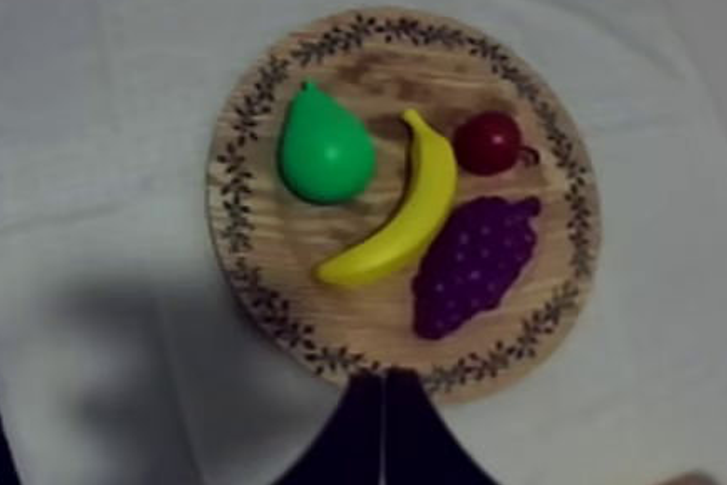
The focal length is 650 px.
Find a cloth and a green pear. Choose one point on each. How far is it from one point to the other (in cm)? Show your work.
Cloth: pixel (81, 126), depth ≈ 40.4 cm
Green pear: pixel (325, 149), depth ≈ 41.3 cm
Offset in the image plane ≈ 17.4 cm
Depth offset = 41.3 − 40.4 = 0.9 cm
Total distance = √(offset in the image plane² + depth offset²) = √(17.4² + 0.9²) = 17.4 cm
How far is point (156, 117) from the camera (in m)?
0.42
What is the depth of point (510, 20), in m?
0.55
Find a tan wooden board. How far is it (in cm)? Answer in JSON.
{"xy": [268, 258], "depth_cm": 42.4}
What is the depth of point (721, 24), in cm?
58.0
